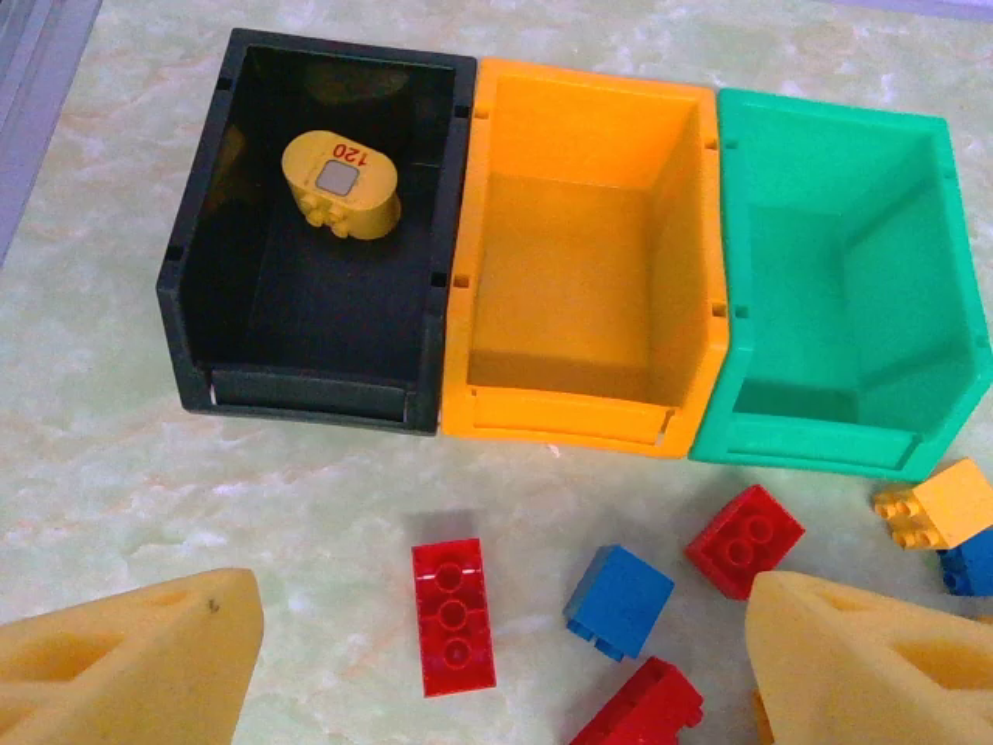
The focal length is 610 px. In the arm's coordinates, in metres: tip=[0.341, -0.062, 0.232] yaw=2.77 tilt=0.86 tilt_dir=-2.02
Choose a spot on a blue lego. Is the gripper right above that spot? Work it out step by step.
Blue lego: pixel (622, 593)
Going straight down, the gripper lands at: (465, 582)
Offset right in the picture ≈ 0.070 m
Offset up in the picture ≈ -0.004 m
Picture right, in the arm's axes = (cos(yaw), sin(yaw)) = (cos(2.77), sin(2.77)) = (-0.932, 0.363)
Picture up, in the arm's axes = (-sin(yaw), cos(yaw)) = (-0.363, -0.932)
Move = offset right × picture right + offset up × picture up = 0.070 × (-0.932, 0.363) + (-0.004) × (-0.363, -0.932) = (-0.064, 0.029) m
Target = tip + move = (0.341, -0.062) + (-0.064, 0.029) = (0.277, -0.033) m
Distance to move = √((-0.064)² + 0.029²) = 0.070 m
Lined up (within 0.02 m)? 0.070 ≥ 0.02, so no
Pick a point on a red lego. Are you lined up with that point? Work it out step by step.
Red lego: pixel (450, 589)
Going straight down, the gripper lands at: (465, 582)
Offset right in the picture ≈ -0.007 m
Offset up in the picture ≈ -0.003 m
Picture right, in the arm's axes = (cos(yaw), sin(yaw)) = (cos(2.77), sin(2.77)) = (-0.932, 0.363)
Picture up, in the arm's axes = (-sin(yaw), cos(yaw)) = (-0.363, -0.932)
Move = offset right × picture right + offset up × picture up = -0.007 × (-0.932, 0.363) + (-0.003) × (-0.363, -0.932) = (0.008, 0.000) m
Target = tip + move = (0.341, -0.062) + (0.008, 0.000) = (0.349, -0.062) m
Distance to move = √(0.008² + 0.000²) = 0.008 m
Lined up (within 0.02 m)? 0.008 < 0.02, so yes
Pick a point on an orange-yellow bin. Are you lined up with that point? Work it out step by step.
Orange-yellow bin: pixel (587, 301)
Going straight down, the gripper lands at: (465, 582)
Offset right in the picture ≈ 0.064 m
Offset up in the picture ≈ 0.152 m
Picture right, in the arm's axes = (cos(yaw), sin(yaw)) = (cos(2.77), sin(2.77)) = (-0.932, 0.363)
Picture up, in the arm's axes = (-sin(yaw), cos(yaw)) = (-0.363, -0.932)
Move = offset right × picture right + offset up × picture up = 0.064 × (-0.932, 0.363) + 0.152 × (-0.363, -0.932) = (-0.115, -0.118) m
Target = tip + move = (0.341, -0.062) + (-0.115, -0.118) = (0.226, -0.180) m
Distance to move = √((-0.115)² + (-0.118)²) = 0.165 m
Lined up (within 0.02 m)? 0.165 ≥ 0.02, so no
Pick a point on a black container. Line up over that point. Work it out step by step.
Black container: pixel (295, 322)
Going straight down, the gripper lands at: (465, 582)
Offset right in the picture ≈ -0.097 m
Offset up in the picture ≈ 0.132 m
Picture right, in the arm's axes = (cos(yaw), sin(yaw)) = (cos(2.77), sin(2.77)) = (-0.932, 0.363)
Picture up, in the arm's axes = (-sin(yaw), cos(yaw)) = (-0.363, -0.932)
Move = offset right × picture right + offset up × picture up = -0.097 × (-0.932, 0.363) + 0.132 × (-0.363, -0.932) = (0.042, -0.158) m
Target = tip + move = (0.341, -0.062) + (0.042, -0.158) = (0.383, -0.220) m
Distance to move = √(0.042² + (-0.158)²) = 0.163 m
Lined up before the move (within 0.02 m)? 0.163 ≥ 0.02, so no
